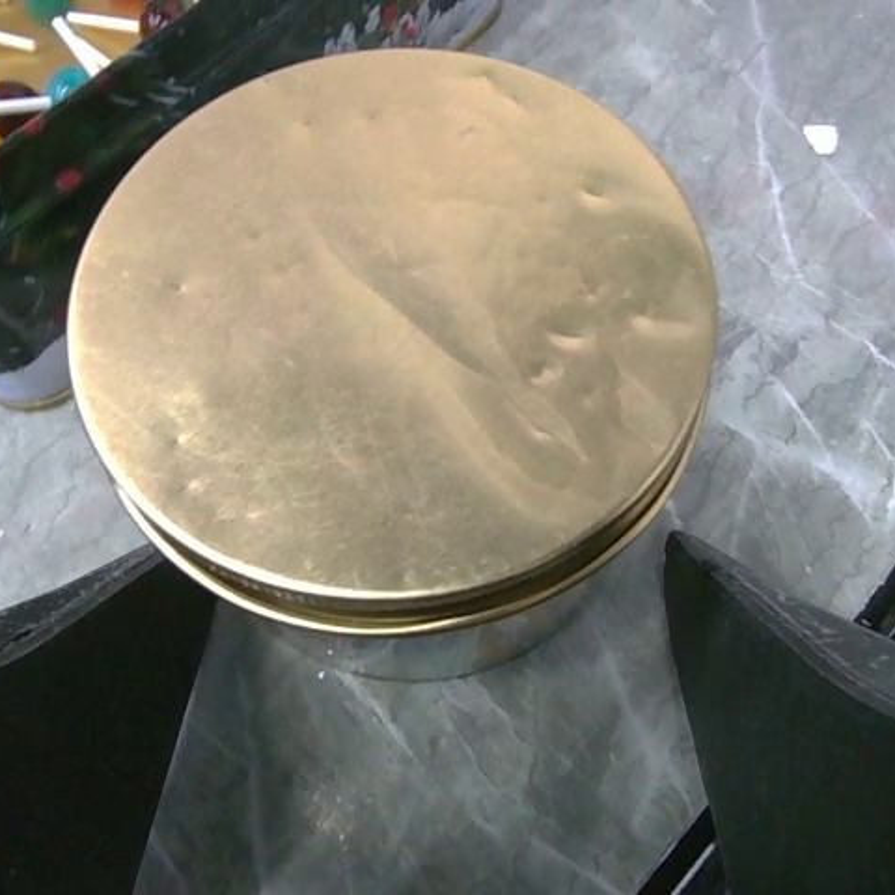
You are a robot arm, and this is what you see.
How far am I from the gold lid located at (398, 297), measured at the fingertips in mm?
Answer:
approx 62 millimetres
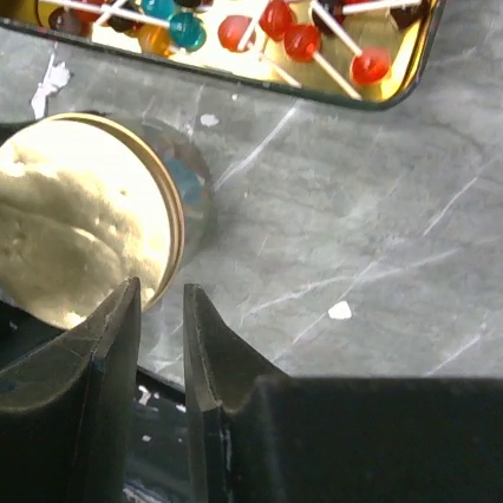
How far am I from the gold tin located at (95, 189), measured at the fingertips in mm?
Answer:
approx 55 millimetres
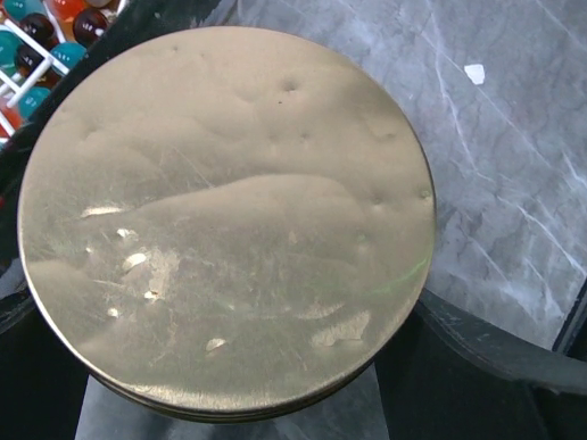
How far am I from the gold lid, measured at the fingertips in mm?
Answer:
approx 59 millimetres
